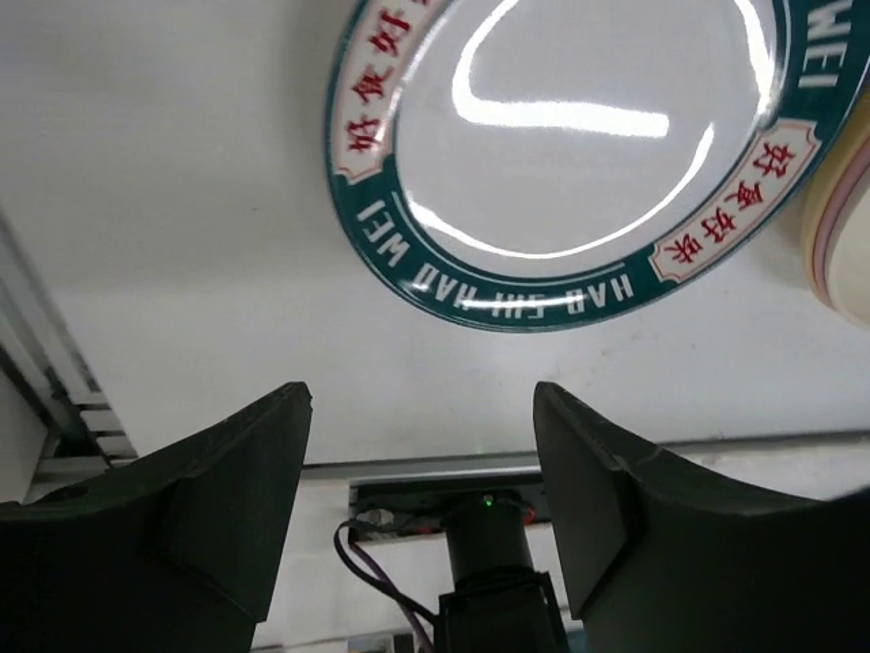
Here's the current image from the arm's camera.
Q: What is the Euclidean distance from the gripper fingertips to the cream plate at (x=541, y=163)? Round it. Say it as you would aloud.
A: eleven centimetres
